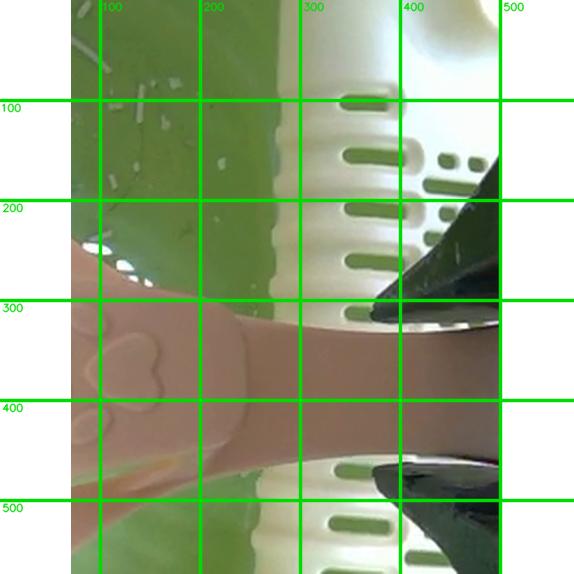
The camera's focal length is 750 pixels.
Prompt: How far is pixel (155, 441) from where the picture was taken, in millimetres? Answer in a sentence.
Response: It's roughly 91 millimetres from the lens.

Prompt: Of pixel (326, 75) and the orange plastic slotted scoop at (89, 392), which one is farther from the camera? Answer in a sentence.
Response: I'd go with pixel (326, 75).

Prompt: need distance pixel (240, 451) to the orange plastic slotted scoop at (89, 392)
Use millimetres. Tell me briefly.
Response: Somewhere around 23 millimetres.

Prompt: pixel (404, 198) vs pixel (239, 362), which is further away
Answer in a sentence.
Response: Pixel (404, 198) is more distant.

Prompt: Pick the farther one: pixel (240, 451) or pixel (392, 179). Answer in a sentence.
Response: Pixel (392, 179), it's more distant.

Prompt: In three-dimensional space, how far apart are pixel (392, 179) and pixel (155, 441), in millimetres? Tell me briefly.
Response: Close to 108 millimetres.

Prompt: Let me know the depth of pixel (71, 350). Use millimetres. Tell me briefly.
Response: Roughly 87 millimetres.

